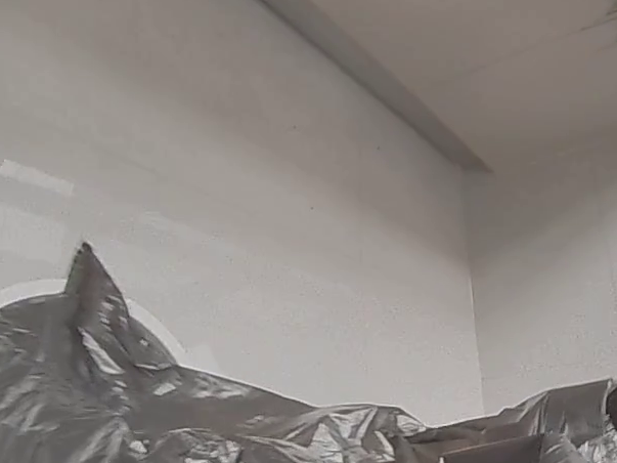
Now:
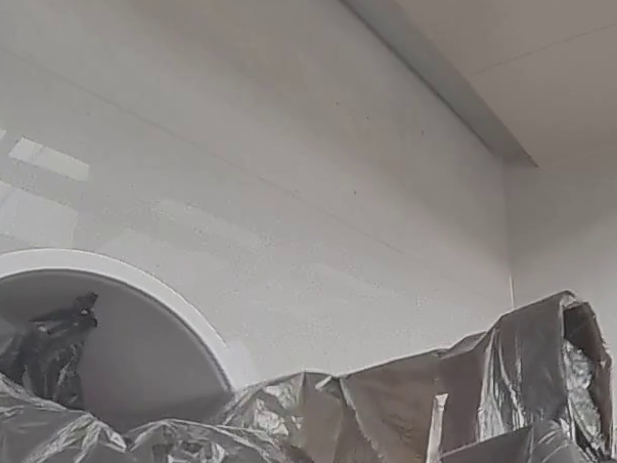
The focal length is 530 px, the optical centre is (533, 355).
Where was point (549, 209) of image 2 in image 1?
[506, 214]
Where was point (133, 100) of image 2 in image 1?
[109, 141]
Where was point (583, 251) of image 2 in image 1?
[538, 252]
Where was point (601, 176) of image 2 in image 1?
[553, 181]
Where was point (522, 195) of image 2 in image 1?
[480, 201]
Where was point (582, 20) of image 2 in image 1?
[519, 40]
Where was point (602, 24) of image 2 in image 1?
[538, 41]
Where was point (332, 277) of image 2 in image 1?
[291, 286]
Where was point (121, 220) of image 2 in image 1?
[103, 246]
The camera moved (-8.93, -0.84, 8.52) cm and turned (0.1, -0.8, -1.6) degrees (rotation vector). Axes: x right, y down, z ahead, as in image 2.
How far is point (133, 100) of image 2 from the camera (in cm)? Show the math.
Same point in image 1: (109, 141)
Lens distortion: too large to triangulate
Estimated depth ≈ 46.8 cm
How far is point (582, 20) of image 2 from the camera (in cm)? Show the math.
Same point in image 1: (519, 40)
Lens distortion: too large to triangulate
Estimated depth ≈ 89.7 cm
